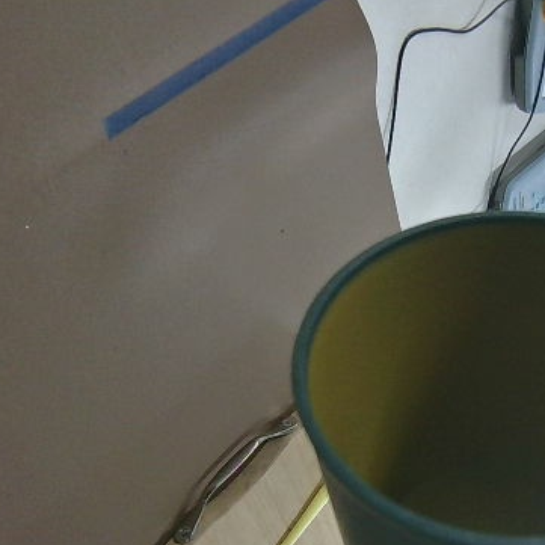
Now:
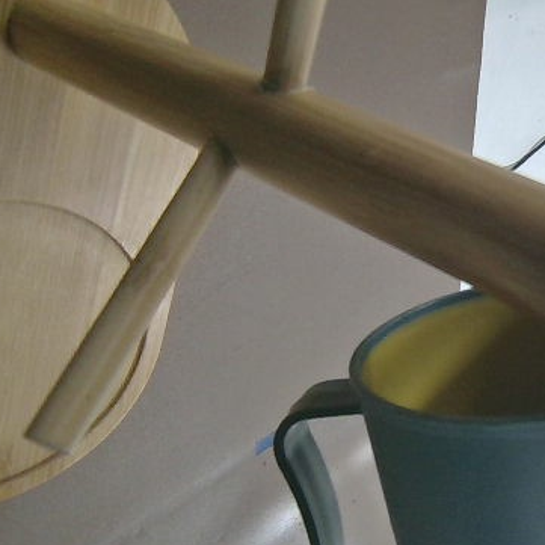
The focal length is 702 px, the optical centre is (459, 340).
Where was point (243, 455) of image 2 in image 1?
[87, 139]
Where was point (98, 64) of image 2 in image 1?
out of view
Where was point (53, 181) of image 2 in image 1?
out of view
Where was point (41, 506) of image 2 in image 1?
out of view
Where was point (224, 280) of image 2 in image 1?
out of view
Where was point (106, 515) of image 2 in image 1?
out of view
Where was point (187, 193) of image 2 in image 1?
out of view
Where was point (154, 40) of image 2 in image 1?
out of view
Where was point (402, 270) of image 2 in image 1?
out of view
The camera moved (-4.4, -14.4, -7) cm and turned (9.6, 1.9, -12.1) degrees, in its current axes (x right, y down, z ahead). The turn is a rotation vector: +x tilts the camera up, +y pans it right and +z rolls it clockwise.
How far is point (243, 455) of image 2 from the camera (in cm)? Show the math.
In image 1: (87, 139)
Lens distortion: small
With the camera's turn undone = (87, 139) rotated by (-9.6, -1.9, 12.1) degrees = (110, 185)
Parallax in y = 185 − 455 = -270 px
Pixels from centre = 185 − 340 = -155 px
Depth = (focal length × move down − pixels from centre × move ahead) ÷ parallax = (702 × (-14.4) − (-155) × (-7)) ÷ (-270) = (-10108.8 − 1085) ÷ (-270) = -11193.8 ÷ (-270) = 41.5 cm
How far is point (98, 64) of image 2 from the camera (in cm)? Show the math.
In image 1: out of view, so can't triangulate
Depth ≈ 19.1 cm
